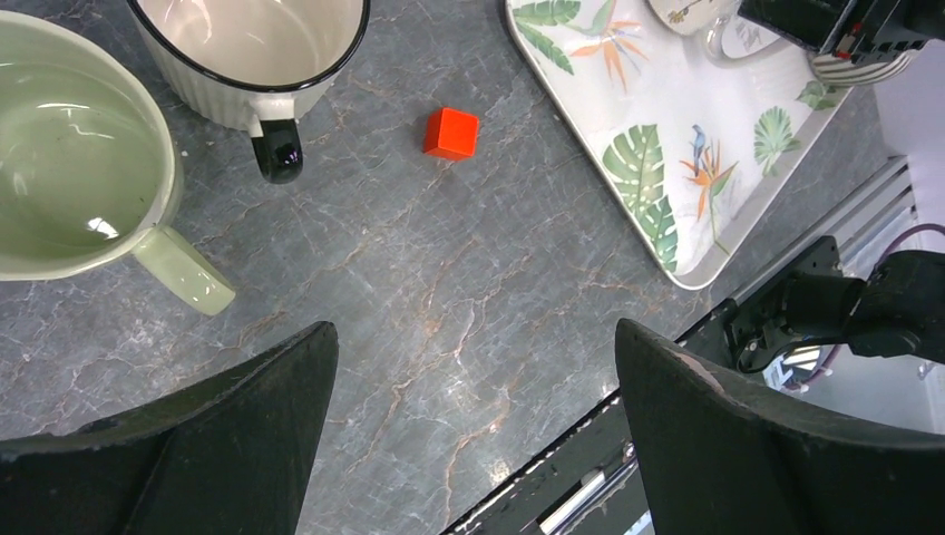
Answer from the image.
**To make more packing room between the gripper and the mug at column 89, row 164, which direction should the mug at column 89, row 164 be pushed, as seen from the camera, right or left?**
left

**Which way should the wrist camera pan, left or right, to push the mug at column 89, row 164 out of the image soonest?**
right

